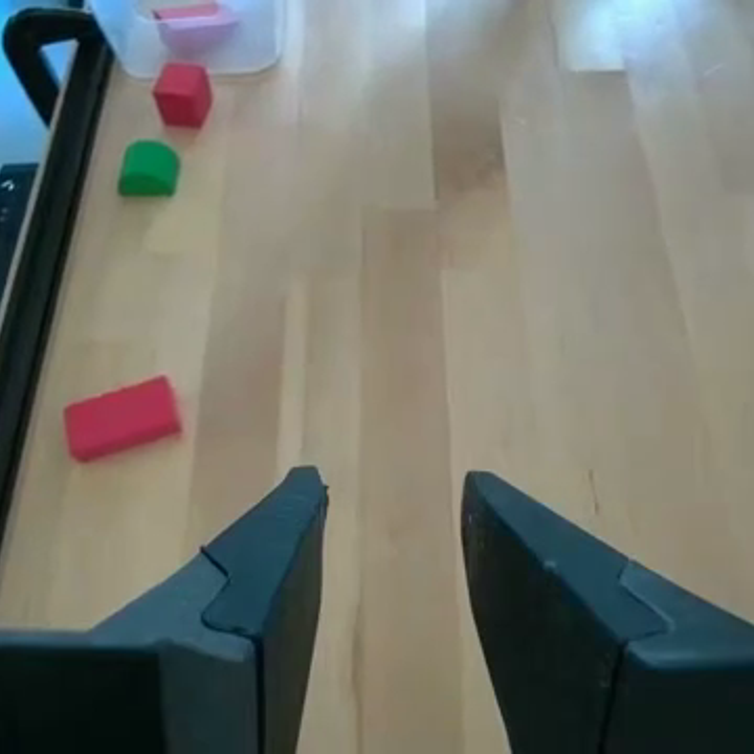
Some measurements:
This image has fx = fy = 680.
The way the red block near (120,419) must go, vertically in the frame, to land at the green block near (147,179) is up.
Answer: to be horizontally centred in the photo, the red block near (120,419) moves right.
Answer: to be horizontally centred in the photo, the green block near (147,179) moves right.
